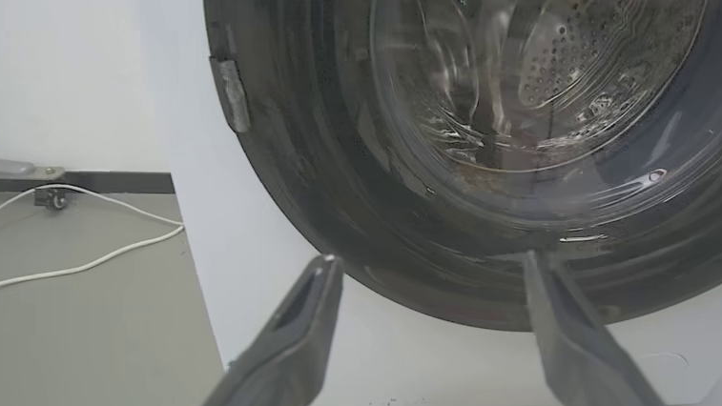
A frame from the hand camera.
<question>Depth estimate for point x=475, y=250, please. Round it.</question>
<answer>Approximately 42 centimetres</answer>
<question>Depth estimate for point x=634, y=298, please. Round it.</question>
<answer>Approximately 41 centimetres</answer>
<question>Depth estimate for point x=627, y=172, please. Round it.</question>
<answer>Approximately 41 centimetres</answer>
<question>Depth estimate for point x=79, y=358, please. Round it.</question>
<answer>Approximately 77 centimetres</answer>
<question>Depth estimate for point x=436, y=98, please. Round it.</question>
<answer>Approximately 41 centimetres</answer>
